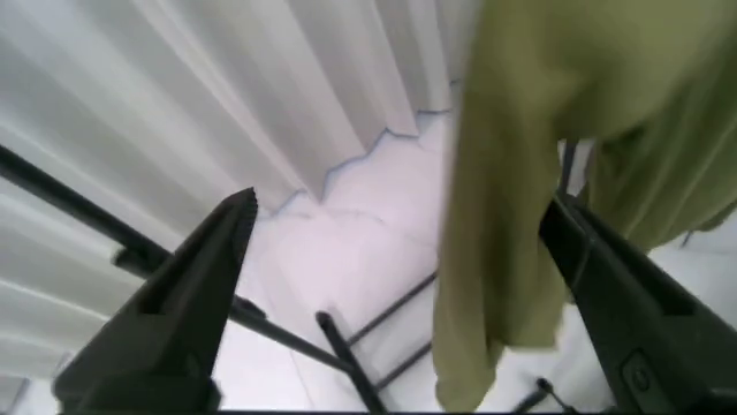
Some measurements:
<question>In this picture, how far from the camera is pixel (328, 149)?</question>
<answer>134.1cm</answer>
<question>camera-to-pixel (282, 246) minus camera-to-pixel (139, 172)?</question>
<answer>27.7cm</answer>
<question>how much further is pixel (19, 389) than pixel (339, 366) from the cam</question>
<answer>39.6cm</answer>
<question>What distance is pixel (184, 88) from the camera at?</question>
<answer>95.2cm</answer>
